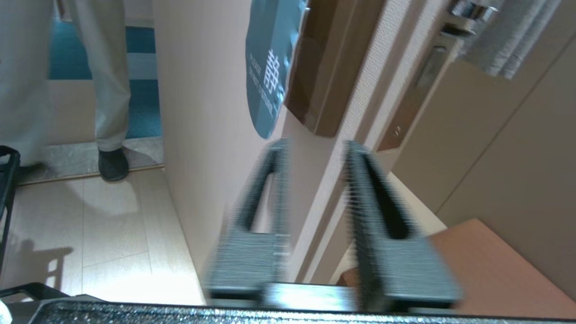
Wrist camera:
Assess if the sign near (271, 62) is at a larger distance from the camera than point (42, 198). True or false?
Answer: False.
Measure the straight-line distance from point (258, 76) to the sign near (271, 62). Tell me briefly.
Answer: Around 3.2 centimeters.
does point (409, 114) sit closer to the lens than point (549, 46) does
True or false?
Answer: True.
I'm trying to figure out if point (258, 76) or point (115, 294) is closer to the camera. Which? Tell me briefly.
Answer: point (258, 76)
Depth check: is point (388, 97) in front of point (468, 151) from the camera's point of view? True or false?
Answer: True.
